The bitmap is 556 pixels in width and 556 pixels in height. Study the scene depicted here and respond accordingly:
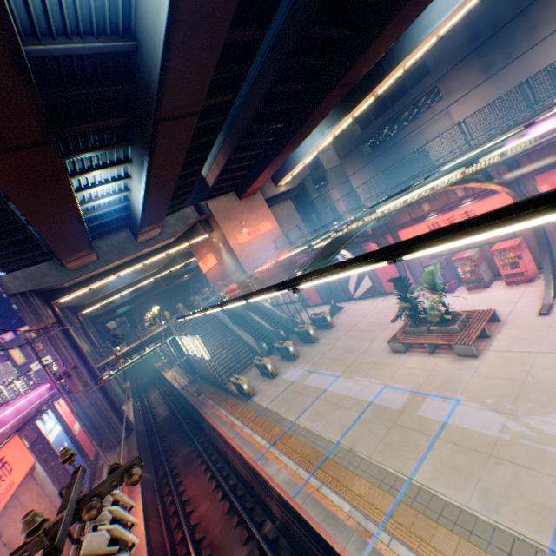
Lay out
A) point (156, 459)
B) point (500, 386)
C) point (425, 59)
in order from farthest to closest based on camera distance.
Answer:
point (425, 59) → point (156, 459) → point (500, 386)

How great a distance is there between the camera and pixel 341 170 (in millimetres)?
47938

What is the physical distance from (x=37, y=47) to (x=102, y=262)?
1850 centimetres

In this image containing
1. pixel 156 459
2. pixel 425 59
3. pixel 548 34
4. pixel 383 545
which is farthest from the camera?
pixel 425 59

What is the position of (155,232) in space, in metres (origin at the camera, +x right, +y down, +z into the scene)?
(-10.85, -4.05, 24.70)

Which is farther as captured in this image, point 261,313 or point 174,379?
point 174,379

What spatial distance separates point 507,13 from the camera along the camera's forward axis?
79.0 ft

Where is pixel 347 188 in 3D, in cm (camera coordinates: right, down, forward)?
(1186, -1529, 4775)

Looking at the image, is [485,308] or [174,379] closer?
[485,308]

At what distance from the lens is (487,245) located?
48.9ft

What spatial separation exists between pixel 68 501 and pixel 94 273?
25.0 m

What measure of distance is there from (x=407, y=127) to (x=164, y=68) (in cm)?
3425

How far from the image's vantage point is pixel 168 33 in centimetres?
762

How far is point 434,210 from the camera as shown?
52.9 feet

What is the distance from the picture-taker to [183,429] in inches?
835

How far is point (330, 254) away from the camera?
6176mm

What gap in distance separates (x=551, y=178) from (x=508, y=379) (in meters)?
9.01

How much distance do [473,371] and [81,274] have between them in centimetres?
2634

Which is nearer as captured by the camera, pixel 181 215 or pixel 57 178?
pixel 57 178

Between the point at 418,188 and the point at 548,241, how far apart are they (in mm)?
11938

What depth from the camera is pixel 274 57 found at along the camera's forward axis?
1441cm

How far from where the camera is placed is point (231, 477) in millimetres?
13508

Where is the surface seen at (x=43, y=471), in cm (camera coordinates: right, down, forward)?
(-1111, 917, 1319)
